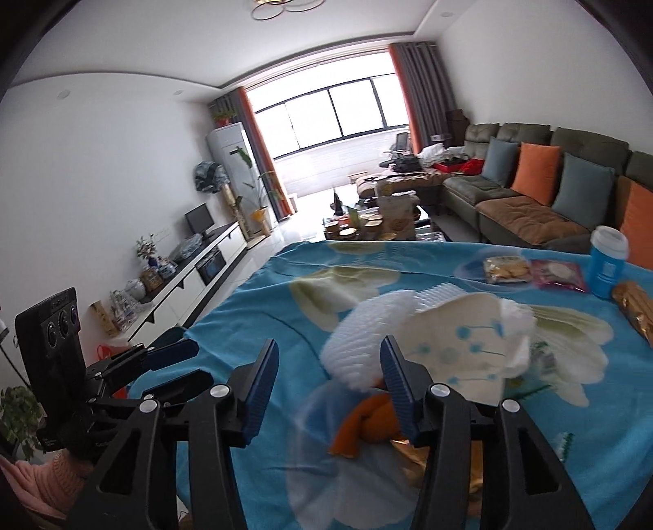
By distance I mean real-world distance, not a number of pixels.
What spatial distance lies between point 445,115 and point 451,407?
387.4cm

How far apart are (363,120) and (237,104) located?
7.555 feet

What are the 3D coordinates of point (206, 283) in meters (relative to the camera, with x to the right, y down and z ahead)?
(-1.139, 0.004, 2.137)

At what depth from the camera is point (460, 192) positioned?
164.7 centimetres

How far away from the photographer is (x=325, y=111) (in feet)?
12.559

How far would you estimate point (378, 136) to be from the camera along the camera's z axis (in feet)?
13.293

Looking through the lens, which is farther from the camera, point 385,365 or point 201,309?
point 201,309

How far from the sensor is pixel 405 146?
347.9cm

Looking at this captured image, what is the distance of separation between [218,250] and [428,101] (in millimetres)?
3349

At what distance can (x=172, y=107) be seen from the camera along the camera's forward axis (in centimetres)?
212.1

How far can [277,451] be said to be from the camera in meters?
0.170

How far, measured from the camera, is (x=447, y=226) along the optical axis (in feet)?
6.607

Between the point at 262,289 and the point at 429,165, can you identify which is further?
the point at 429,165

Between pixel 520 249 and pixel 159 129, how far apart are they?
3.261 metres

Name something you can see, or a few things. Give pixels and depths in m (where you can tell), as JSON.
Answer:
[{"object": "biscuit packet", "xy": [506, 269], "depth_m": 0.256}, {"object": "blue cup", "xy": [608, 261]}, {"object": "foam net", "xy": [359, 330]}, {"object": "pink packet", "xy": [557, 273]}, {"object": "printed tissue", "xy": [461, 347], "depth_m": 0.139}, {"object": "cluttered coffee table", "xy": [376, 224], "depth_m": 1.029}]

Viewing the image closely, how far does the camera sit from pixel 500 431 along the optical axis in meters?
0.053

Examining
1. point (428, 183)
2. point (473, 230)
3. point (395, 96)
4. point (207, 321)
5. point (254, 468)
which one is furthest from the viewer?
point (395, 96)

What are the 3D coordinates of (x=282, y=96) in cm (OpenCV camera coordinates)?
(-81.3, -327.7, 345.2)
